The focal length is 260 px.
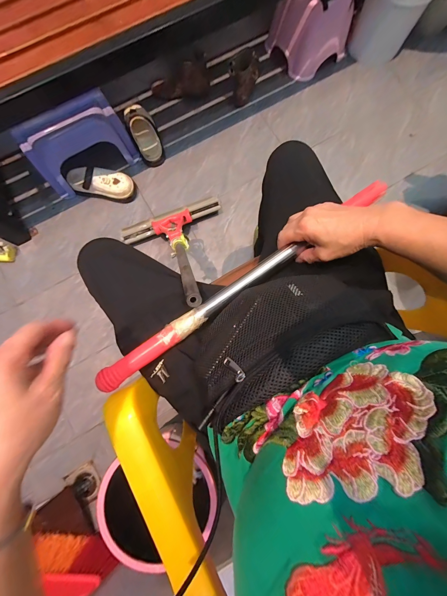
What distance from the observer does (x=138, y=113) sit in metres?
1.04

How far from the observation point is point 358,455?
168 millimetres

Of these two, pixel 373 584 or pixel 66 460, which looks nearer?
pixel 373 584

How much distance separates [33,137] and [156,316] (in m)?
0.87

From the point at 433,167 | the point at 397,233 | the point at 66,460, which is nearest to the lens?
the point at 397,233

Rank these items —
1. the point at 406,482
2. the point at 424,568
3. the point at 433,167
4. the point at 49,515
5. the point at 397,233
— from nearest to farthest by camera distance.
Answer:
the point at 424,568 → the point at 406,482 → the point at 397,233 → the point at 49,515 → the point at 433,167

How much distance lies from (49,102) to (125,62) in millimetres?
364

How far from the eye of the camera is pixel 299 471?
173mm

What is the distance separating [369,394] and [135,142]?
1192mm

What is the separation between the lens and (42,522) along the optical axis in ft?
2.60

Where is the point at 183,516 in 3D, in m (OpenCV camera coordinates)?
(-0.048, 0.259, 0.306)

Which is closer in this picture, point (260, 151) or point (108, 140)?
point (108, 140)

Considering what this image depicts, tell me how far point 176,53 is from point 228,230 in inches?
28.54

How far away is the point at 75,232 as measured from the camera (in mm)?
1025

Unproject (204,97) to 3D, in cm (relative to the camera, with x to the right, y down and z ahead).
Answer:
(-8.6, -88.7, 114.4)

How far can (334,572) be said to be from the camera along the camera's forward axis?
0.14m

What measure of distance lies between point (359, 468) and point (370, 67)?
5.608 ft

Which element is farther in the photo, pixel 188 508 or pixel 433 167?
pixel 433 167

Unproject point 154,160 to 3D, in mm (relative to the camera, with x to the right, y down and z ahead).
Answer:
(-278, -547, 1034)

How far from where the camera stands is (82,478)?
867 mm

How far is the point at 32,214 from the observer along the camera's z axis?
1037mm

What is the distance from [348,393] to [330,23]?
4.847 ft

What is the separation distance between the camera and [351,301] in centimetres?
32.4
